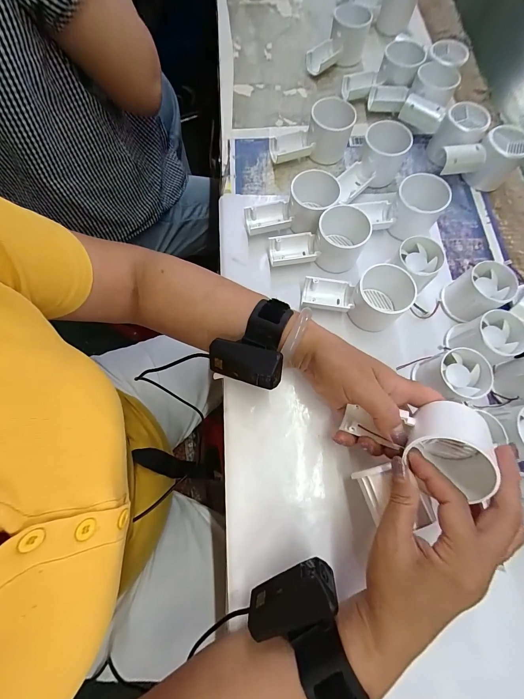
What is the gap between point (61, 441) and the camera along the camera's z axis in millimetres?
196

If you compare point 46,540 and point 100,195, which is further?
point 100,195

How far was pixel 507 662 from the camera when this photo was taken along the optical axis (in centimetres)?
25.2

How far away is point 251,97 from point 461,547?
2.045ft

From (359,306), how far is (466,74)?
48.5 cm

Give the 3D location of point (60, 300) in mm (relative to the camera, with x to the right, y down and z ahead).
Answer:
(-159, -39, 234)

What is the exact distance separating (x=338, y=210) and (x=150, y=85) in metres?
0.347

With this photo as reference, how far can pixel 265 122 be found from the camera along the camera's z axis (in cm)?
45.5

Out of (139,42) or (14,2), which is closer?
(14,2)

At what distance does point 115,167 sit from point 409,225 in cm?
47.0

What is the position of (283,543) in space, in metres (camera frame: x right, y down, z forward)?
(0.021, 0.186, 0.283)

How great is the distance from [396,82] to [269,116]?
19.5 centimetres

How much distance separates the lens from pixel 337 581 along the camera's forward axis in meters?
0.264

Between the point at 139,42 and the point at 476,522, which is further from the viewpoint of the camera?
the point at 139,42

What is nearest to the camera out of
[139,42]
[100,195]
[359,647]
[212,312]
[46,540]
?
[46,540]

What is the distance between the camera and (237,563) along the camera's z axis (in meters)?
0.278

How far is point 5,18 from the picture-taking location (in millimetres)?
301

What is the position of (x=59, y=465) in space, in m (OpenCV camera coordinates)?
(-0.132, 0.075, 0.191)

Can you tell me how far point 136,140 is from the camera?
511 mm

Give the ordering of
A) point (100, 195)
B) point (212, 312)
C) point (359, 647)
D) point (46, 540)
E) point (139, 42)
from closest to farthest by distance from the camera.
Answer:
1. point (46, 540)
2. point (359, 647)
3. point (212, 312)
4. point (139, 42)
5. point (100, 195)

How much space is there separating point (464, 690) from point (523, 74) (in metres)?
2.045

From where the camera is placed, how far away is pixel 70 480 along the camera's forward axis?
0.196m

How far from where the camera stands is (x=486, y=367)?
0.290 meters
